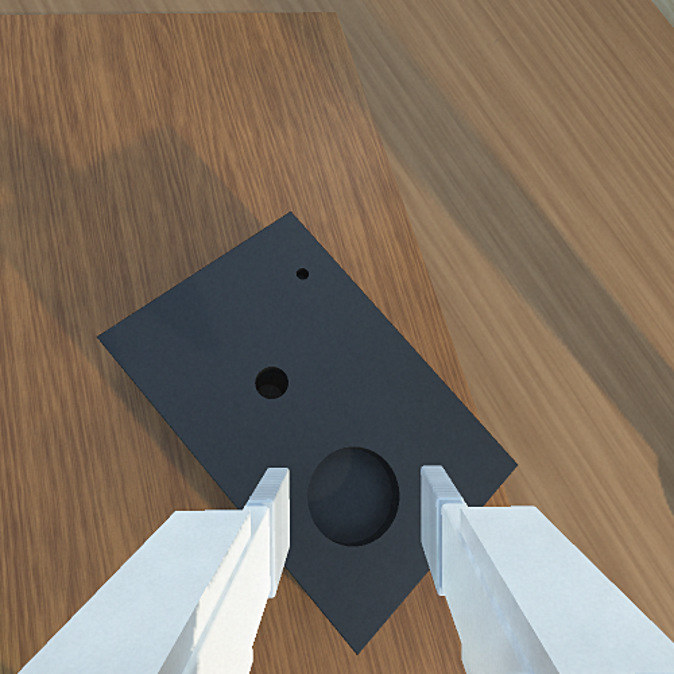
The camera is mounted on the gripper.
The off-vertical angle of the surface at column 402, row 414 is 90°.
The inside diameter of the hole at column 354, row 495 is 39 mm.
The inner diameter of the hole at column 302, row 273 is 6 mm.
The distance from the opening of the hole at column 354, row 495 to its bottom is 11 mm.
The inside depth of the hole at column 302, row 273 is 8 mm.
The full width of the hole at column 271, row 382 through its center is 14 mm.
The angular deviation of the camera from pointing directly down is 20°.
